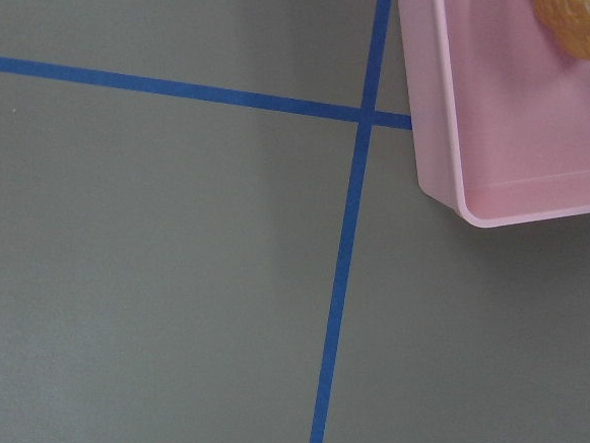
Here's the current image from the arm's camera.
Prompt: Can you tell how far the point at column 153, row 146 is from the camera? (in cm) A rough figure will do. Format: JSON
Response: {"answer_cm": 33}

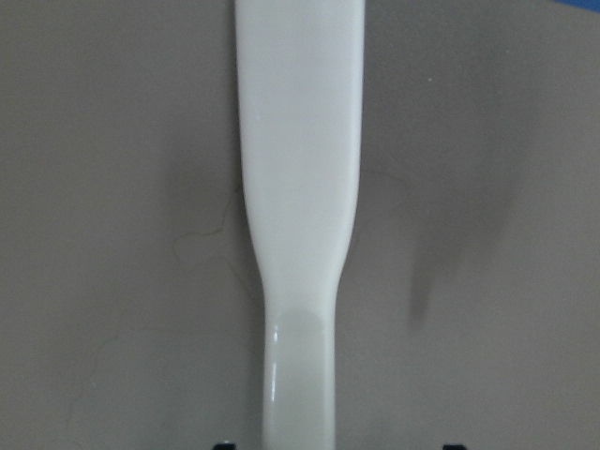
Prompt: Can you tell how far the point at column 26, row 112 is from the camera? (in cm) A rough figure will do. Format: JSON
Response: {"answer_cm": 19}

